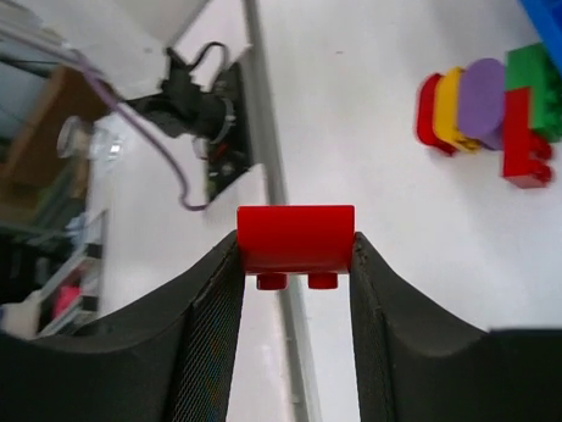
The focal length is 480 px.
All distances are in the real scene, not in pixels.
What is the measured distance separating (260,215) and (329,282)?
0.030m

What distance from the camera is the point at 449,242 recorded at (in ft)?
1.207

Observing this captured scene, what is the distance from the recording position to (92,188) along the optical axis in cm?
111.3

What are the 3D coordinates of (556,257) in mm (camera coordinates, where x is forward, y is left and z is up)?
(302, -182, -31)

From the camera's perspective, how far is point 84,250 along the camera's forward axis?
38.28 inches

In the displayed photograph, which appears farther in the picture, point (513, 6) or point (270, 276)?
point (513, 6)

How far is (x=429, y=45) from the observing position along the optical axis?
1.401 ft

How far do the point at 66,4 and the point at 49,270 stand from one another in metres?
2.134

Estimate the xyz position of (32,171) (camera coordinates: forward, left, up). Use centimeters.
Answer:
(432.0, 217.0, 35.1)

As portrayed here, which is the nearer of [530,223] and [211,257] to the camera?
[211,257]

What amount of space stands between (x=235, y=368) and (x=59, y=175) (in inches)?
170.66

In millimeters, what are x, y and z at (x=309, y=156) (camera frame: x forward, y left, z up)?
(530, -32, 61)

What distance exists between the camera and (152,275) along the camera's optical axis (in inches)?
30.25

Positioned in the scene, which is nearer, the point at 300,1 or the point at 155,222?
the point at 300,1

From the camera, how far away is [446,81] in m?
0.365

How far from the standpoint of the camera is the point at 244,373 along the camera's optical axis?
525 millimetres

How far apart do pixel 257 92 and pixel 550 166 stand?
42.2cm

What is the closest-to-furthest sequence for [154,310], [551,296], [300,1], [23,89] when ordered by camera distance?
1. [154,310]
2. [551,296]
3. [300,1]
4. [23,89]

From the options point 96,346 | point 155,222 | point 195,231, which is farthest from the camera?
point 155,222

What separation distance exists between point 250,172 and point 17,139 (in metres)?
4.282

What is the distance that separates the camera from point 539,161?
30.2 centimetres

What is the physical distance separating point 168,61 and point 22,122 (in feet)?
13.940

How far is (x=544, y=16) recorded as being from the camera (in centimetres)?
25.4
